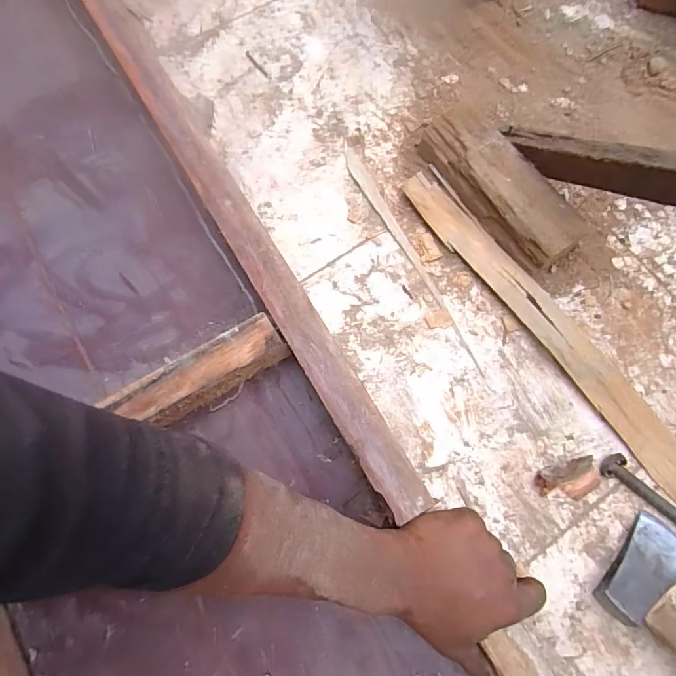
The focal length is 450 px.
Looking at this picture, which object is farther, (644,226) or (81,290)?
(644,226)

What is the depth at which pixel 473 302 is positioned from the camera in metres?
0.548

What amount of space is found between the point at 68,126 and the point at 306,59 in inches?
12.94

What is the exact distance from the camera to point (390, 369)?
0.525 meters

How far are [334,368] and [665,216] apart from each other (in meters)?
0.500

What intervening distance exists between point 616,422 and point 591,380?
0.053m

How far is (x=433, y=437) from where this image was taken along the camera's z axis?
50.4 centimetres

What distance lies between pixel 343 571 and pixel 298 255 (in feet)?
1.228

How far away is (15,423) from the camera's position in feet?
0.531

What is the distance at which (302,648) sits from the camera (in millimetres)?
395

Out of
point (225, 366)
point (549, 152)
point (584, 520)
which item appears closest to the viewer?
point (225, 366)

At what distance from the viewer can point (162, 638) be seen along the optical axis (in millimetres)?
397

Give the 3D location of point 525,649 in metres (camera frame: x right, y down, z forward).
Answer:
(0.142, 0.237, 0.342)

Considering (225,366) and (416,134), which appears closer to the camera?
(225,366)

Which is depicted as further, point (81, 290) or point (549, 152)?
point (549, 152)

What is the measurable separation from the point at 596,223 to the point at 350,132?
0.343 m

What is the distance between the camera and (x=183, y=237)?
504mm

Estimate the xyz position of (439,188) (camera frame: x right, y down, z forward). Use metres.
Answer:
(0.131, -0.192, 0.578)

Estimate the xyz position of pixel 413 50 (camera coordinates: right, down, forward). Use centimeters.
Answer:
(10.8, -41.2, 64.4)

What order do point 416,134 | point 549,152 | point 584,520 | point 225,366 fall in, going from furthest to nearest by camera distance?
1. point 416,134
2. point 549,152
3. point 584,520
4. point 225,366

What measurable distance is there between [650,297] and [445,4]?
1.614ft

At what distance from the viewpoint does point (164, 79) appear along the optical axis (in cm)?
49.0

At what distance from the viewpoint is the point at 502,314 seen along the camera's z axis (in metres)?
0.545
